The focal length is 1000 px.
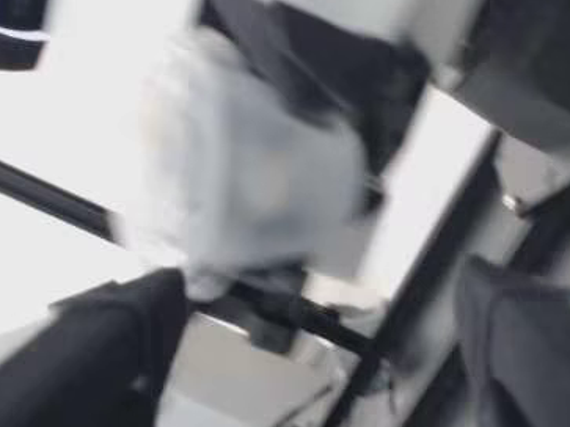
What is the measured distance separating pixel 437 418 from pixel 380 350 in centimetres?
19.9

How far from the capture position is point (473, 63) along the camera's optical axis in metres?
0.584

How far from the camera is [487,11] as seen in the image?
1.853ft

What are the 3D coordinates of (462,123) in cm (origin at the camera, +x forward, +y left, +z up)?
(92.8, -16.3, 8.3)

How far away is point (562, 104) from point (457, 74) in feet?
0.207

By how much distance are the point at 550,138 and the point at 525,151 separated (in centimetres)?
5.3

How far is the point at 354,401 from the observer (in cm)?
91.8

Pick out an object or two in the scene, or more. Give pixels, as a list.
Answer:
- cup [250, 167]

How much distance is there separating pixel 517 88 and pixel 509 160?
0.361 ft

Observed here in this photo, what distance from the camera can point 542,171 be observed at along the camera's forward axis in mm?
630

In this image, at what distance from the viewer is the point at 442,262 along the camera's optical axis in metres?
0.851

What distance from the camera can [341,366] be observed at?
37.24 inches

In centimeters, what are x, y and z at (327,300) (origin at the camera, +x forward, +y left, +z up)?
(93.8, -4.0, -8.2)

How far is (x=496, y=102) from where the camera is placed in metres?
0.604

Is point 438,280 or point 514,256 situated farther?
point 438,280

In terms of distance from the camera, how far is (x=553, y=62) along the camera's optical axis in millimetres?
571
